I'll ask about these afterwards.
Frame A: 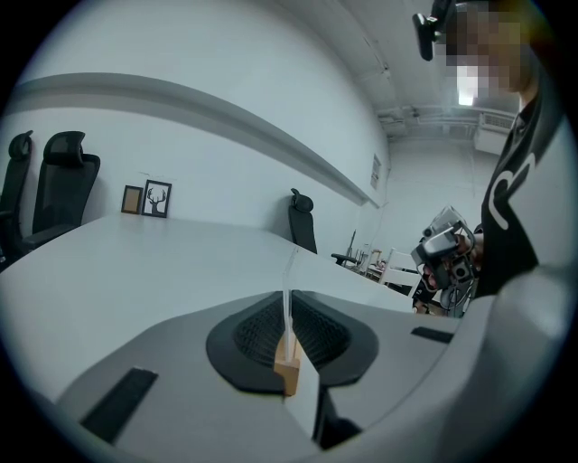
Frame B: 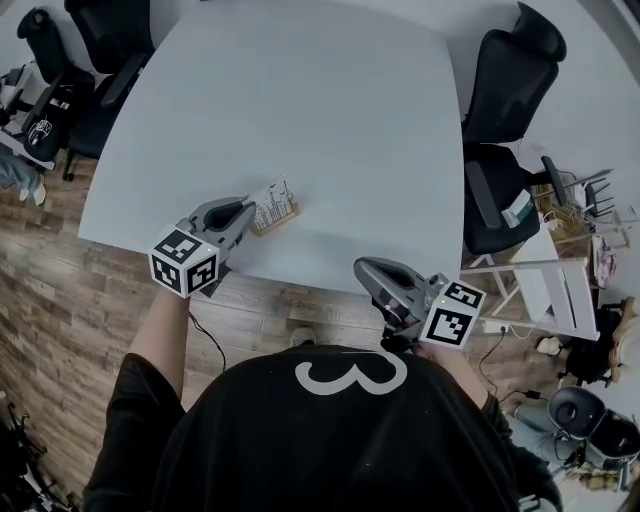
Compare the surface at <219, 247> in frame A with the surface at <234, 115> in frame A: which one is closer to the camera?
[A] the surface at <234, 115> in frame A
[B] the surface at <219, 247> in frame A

[B]

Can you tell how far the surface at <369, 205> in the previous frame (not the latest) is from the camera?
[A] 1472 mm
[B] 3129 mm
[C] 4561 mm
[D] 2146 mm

[D]

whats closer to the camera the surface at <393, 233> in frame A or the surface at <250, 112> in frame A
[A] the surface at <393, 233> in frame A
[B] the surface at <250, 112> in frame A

[B]

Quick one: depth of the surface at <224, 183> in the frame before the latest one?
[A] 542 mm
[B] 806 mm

[B]

